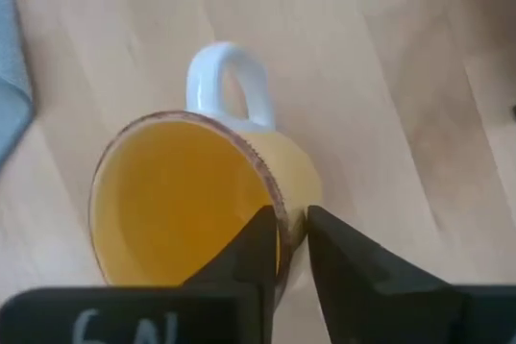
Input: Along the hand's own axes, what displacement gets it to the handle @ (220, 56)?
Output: Left 2.5 cm, up 5.6 cm, forward 2.6 cm.
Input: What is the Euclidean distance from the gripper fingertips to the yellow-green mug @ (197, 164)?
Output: Approx. 4.3 cm.
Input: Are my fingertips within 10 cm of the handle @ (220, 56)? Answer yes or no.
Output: Yes.
